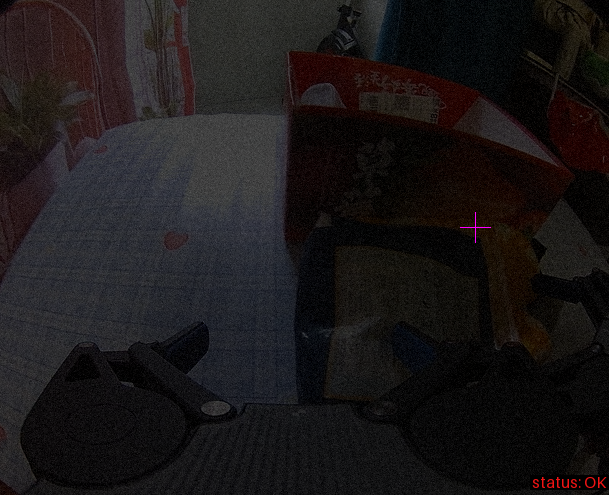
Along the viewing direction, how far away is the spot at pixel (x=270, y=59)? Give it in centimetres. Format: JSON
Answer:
{"result_cm": 165.6}
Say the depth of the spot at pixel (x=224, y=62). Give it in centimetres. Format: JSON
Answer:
{"result_cm": 156.0}
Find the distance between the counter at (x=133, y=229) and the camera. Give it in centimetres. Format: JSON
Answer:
{"result_cm": 25.9}
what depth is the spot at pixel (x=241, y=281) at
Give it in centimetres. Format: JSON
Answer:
{"result_cm": 23.2}
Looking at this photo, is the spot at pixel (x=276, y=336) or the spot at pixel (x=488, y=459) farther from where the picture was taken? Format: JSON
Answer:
{"result": "spot at pixel (x=276, y=336)"}
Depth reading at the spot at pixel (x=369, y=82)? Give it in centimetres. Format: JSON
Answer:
{"result_cm": 33.8}
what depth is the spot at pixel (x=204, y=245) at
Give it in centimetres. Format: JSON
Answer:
{"result_cm": 25.3}
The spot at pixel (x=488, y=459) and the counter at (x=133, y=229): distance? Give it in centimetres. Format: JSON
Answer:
{"result_cm": 31.4}
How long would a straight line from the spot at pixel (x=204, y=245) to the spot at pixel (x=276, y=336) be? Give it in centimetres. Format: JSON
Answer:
{"result_cm": 11.1}
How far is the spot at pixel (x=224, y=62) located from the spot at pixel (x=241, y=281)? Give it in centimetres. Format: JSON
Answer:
{"result_cm": 195.1}
